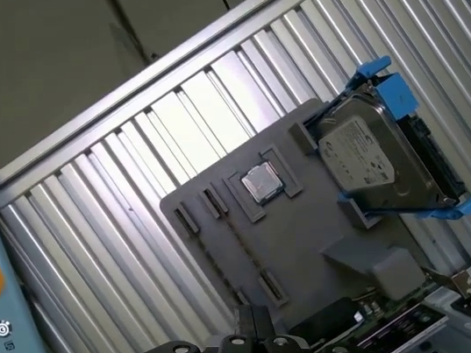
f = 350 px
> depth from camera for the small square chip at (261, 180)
approximately 35.8 centimetres
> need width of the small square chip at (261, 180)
approximately 3.4 centimetres
